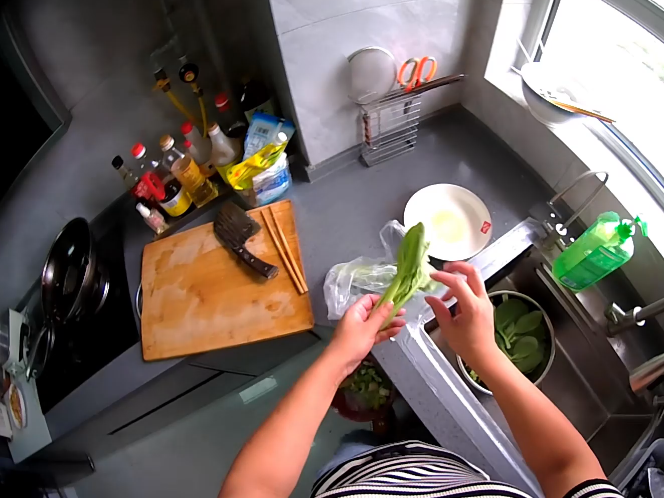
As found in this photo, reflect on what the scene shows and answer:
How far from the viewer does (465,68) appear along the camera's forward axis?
0.69m

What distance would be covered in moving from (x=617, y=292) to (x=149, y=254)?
4.139ft

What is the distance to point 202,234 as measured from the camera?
2.547 ft

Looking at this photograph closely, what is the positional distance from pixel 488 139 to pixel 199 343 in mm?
952

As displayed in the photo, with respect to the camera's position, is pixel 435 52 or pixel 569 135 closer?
pixel 569 135

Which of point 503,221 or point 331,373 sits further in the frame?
point 503,221

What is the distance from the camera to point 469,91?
2.414 ft

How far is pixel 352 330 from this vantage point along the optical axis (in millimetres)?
420

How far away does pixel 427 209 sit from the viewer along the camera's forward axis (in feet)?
2.27

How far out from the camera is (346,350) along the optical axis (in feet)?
1.32

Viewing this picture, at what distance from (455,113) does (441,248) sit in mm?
473

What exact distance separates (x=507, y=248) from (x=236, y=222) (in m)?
0.67

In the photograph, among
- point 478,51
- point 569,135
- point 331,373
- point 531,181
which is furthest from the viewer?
point 531,181

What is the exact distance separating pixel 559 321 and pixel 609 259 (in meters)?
0.30

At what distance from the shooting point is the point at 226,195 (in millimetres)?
821

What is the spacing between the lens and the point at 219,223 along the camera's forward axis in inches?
30.77

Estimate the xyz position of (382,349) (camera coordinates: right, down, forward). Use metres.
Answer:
(0.098, 0.207, 0.607)

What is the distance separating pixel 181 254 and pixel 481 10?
0.97 meters

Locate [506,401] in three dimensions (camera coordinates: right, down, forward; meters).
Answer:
(0.214, 0.203, 0.316)

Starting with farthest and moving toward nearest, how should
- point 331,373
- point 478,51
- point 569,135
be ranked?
1. point 478,51
2. point 569,135
3. point 331,373

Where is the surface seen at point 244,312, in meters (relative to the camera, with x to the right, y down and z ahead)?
(-0.201, 0.142, 0.672)

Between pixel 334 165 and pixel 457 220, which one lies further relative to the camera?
pixel 334 165

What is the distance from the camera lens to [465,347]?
0.37 metres
